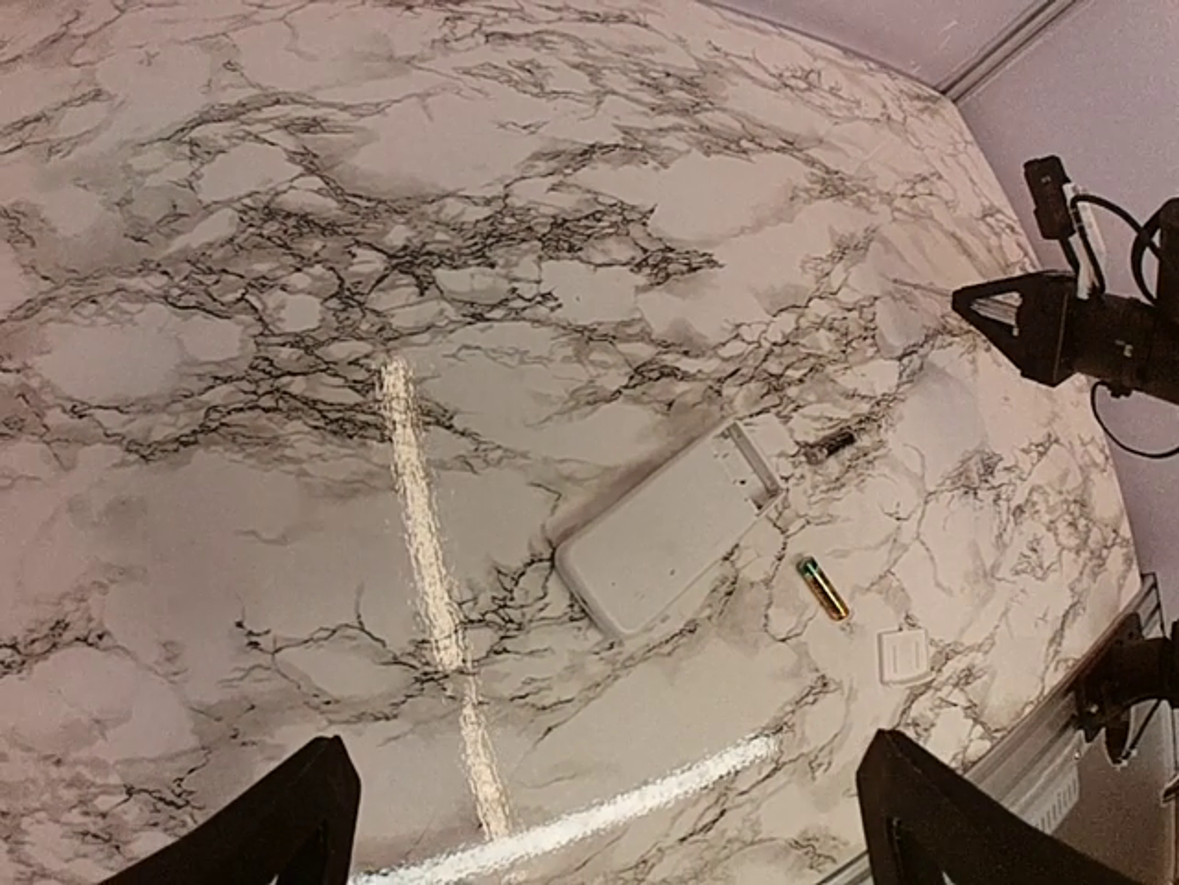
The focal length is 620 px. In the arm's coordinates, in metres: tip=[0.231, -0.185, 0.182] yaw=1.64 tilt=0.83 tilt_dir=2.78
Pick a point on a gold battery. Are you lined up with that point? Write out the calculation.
Gold battery: at (820, 585)
Spot straight below the gripper: (443, 701)
Error right in the image ≈ 0.207 m
Error up in the image ≈ 0.053 m
Image right, in the arm's axes = (cos(yaw), sin(yaw)) = (cos(1.64), sin(1.64)) = (-0.069, 0.998)
Image up, in the arm's axes = (-sin(yaw), cos(yaw)) = (-0.998, -0.069)
Move = error right * image right + error up * image up = 0.207 * (-0.069, 0.998) + 0.053 * (-0.998, -0.069) = (-0.067, 0.203) m
Goal = tip + move = (0.231, -0.185) + (-0.067, 0.203) = (0.164, 0.018) m
Distance to move = sqrt((-0.067)^2 + 0.203^2) = 0.214 m
Lined up (within 0.02 m)? 0.214 >= 0.02, so no
